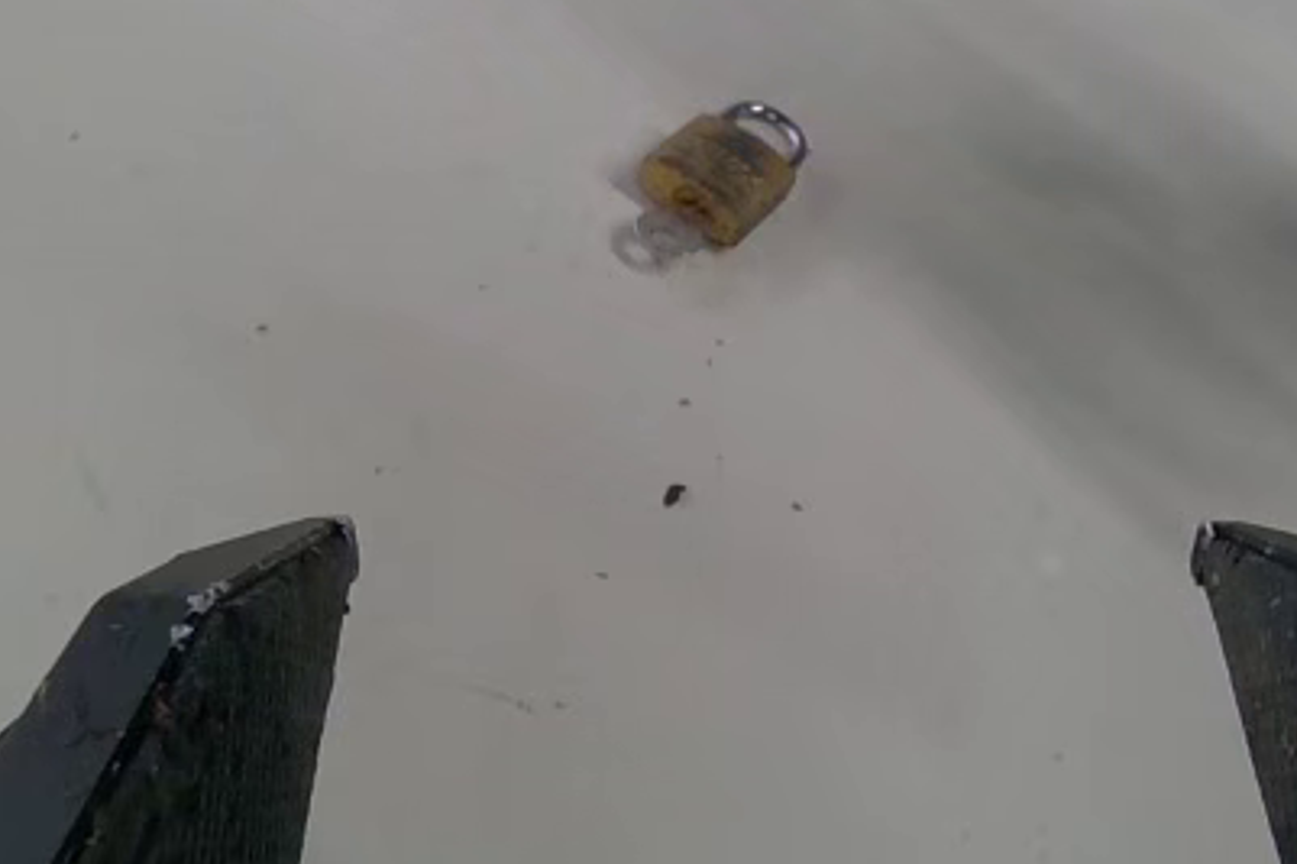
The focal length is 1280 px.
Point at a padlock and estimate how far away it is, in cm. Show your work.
Location: (722, 176)
Edges: (687, 127), (771, 212)
Apparent span = √((771 − 687)² + (212 − 127)²) = 120 px
Real span ≈ 2.3 cm
Depth = focal length × real span ÷ apparent span = 1280 × 2.3 ÷ 120 = 24.5 cm
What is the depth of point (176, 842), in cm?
6.9
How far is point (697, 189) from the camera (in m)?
0.233
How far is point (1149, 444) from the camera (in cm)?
24.5
